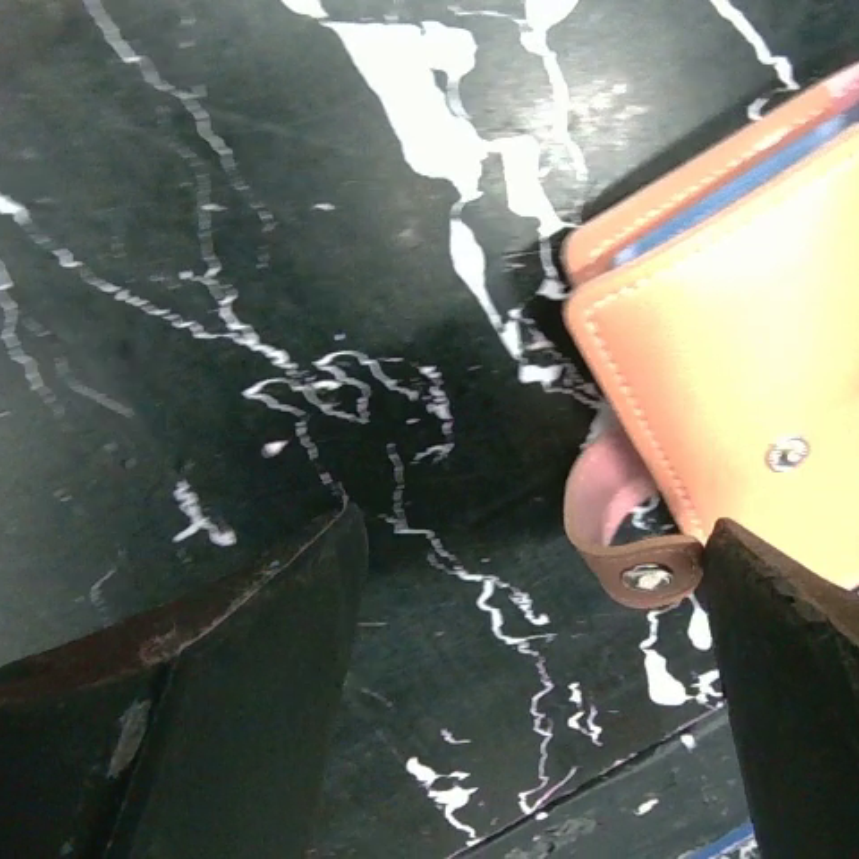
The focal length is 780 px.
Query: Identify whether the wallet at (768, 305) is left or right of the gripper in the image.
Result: The wallet at (768, 305)? right.
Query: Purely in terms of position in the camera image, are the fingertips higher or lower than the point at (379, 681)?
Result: The fingertips are higher in the camera image.
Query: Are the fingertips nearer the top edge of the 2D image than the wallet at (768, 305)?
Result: No.
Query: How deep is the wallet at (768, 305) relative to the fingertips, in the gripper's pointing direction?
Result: Approximately 2.0 centimetres.
